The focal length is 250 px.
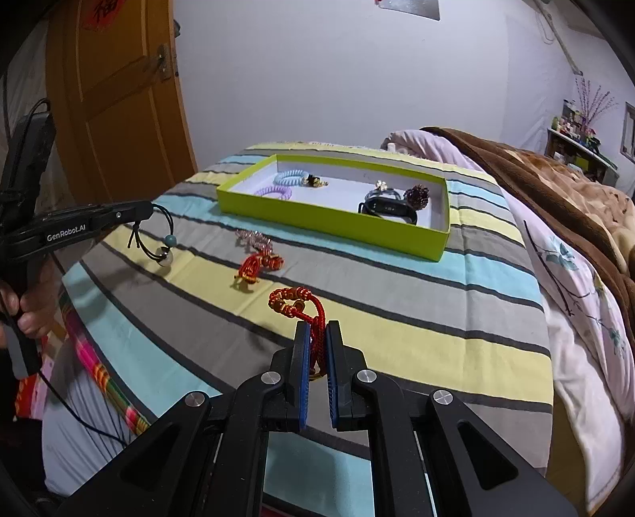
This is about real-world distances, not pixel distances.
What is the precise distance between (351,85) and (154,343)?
143.7 centimetres

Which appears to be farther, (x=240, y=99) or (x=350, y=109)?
(x=350, y=109)

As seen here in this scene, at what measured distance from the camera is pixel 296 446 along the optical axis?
0.359ft

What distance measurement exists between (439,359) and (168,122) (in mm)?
1231

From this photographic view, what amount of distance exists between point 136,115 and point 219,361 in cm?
126.3

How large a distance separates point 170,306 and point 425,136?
2.495ft

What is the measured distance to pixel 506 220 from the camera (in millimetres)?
276

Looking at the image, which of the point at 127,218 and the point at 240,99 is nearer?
the point at 127,218

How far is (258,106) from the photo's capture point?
1152 mm

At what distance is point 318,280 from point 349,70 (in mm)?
1353

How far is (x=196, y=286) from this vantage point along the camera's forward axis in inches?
8.29

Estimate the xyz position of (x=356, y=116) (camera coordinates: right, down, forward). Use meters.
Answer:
(0.222, -0.812, 1.233)

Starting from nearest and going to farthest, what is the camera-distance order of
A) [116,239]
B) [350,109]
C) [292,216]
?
1. [292,216]
2. [116,239]
3. [350,109]

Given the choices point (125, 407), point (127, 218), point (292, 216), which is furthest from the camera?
point (292, 216)

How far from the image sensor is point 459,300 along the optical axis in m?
0.18

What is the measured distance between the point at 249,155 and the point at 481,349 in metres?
0.55

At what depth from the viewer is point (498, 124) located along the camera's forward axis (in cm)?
123.8

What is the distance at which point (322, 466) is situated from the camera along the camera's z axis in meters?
0.10

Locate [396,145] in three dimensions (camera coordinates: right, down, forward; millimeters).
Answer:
(259, -369, 717)

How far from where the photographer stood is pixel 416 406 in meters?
0.06

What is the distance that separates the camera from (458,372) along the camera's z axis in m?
0.14

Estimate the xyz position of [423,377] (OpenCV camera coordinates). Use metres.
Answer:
(0.071, 0.078, 0.139)

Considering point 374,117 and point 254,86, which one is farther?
point 374,117
